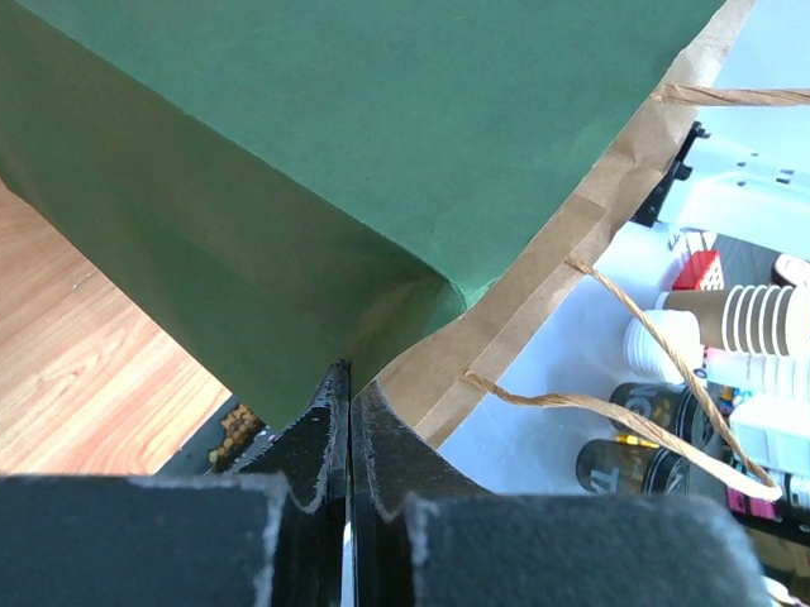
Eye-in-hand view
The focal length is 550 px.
How far should I advance the hand so its fingertips are level with the green paper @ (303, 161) (cm)?
Answer: The green paper: 1.7 centimetres.
how much to nudge the hand left or right for the green paper
Report lengths in cm.
Answer: That's 1.0 centimetres left.
